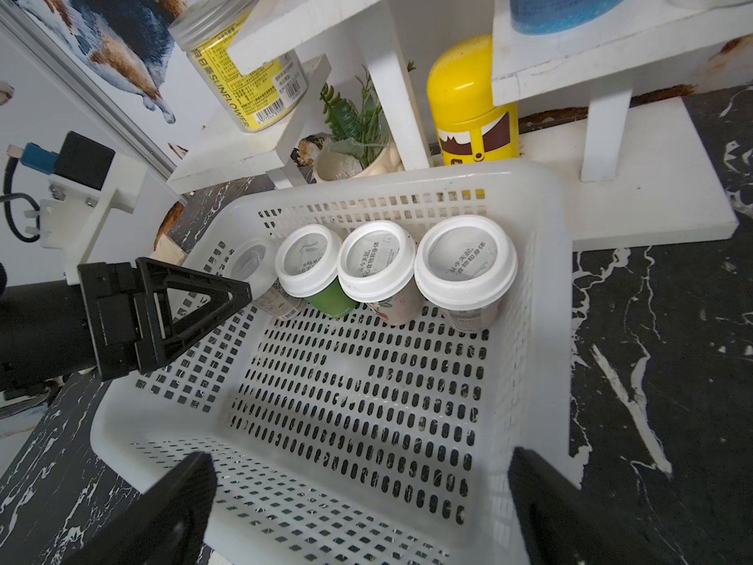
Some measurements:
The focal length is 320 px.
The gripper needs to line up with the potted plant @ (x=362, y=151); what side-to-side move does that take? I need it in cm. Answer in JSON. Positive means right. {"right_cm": -0.3}
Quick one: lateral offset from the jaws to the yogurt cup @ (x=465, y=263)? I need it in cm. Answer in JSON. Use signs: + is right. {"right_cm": 7.6}
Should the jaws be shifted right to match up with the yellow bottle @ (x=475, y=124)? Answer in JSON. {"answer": true}
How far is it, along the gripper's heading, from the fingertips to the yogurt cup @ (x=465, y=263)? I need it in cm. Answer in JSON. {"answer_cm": 15.7}
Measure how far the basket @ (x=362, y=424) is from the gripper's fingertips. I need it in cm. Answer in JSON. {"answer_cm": 19.2}
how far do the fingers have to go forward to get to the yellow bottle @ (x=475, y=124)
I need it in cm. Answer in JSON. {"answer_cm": 23.9}
